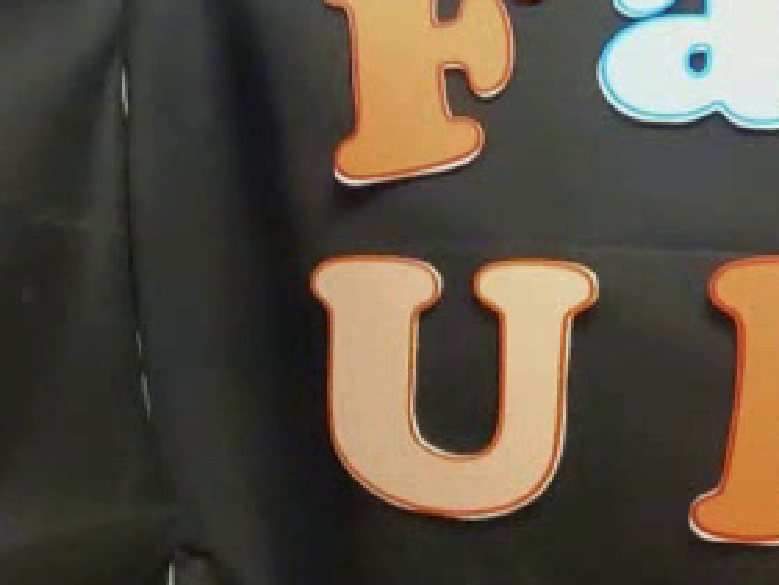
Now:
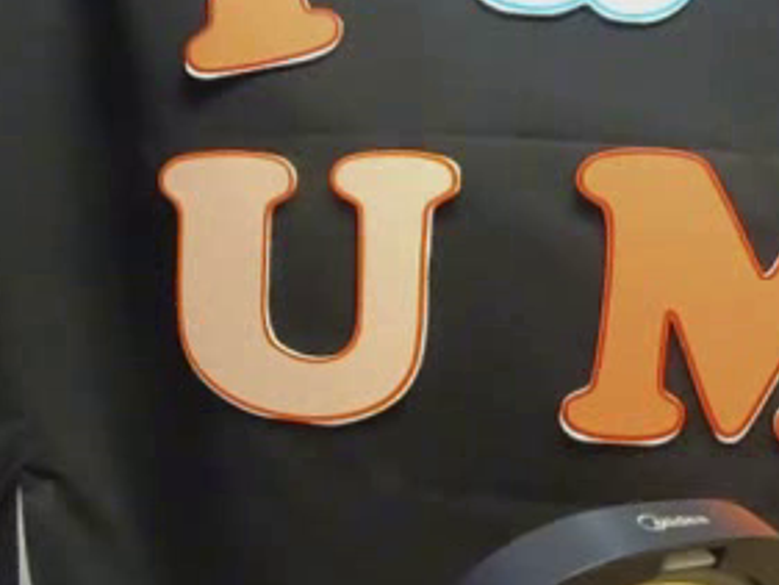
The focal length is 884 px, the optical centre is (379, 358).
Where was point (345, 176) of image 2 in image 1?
[487, 284]
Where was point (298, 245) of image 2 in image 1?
[442, 349]
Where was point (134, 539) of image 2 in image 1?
out of view
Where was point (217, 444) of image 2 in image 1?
[363, 534]
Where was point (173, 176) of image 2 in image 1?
[323, 279]
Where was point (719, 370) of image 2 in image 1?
out of view
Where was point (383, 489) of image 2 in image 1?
[520, 581]
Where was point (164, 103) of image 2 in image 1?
[315, 208]
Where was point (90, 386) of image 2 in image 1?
[244, 472]
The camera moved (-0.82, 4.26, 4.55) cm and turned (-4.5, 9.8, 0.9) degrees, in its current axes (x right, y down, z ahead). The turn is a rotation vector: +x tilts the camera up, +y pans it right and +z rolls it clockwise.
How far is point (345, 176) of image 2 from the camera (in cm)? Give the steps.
Same point in image 1: (487, 284)
Lens distortion: too large to triangulate
Depth ≈ 86.3 cm
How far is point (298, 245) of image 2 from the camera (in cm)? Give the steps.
Same point in image 1: (442, 349)
Lens distortion: too large to triangulate
Depth ≈ 88.6 cm
